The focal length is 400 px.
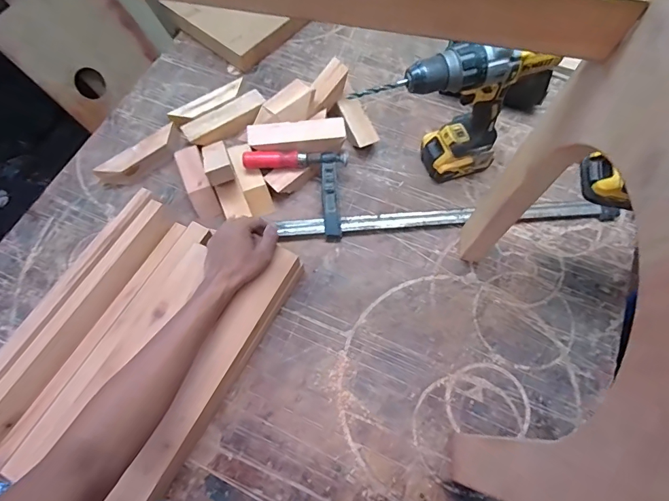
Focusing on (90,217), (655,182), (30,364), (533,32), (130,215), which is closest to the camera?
(655,182)

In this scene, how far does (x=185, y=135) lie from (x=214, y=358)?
41.5cm

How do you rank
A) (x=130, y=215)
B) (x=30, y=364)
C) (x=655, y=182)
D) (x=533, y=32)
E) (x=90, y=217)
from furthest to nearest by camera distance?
(x=90, y=217), (x=130, y=215), (x=30, y=364), (x=533, y=32), (x=655, y=182)

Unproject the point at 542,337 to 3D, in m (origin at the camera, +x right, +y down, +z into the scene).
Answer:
(0.315, 0.131, 0.605)

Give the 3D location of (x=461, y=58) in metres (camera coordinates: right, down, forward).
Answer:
(0.160, -0.242, 0.502)

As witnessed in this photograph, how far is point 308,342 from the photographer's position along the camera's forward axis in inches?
23.72

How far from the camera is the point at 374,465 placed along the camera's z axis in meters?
0.539

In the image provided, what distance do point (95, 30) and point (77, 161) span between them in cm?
111.9

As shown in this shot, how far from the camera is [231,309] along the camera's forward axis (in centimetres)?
55.4

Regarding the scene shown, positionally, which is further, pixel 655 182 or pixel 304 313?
pixel 304 313

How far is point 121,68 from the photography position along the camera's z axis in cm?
162.6

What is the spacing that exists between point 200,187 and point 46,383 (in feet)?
1.164

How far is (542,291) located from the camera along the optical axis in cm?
63.5

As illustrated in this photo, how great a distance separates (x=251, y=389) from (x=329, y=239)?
0.859 feet

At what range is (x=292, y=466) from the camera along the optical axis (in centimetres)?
54.2

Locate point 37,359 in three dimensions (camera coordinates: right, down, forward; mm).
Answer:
(-393, 144, 529)

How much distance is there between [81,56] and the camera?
1505mm

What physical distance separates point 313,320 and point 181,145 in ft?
1.344

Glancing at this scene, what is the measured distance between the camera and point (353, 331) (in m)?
0.612

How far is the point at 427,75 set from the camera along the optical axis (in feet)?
1.666

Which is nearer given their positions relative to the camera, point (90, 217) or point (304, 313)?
point (304, 313)

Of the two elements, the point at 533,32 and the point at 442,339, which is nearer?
the point at 533,32

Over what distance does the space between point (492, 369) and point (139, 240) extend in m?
0.555
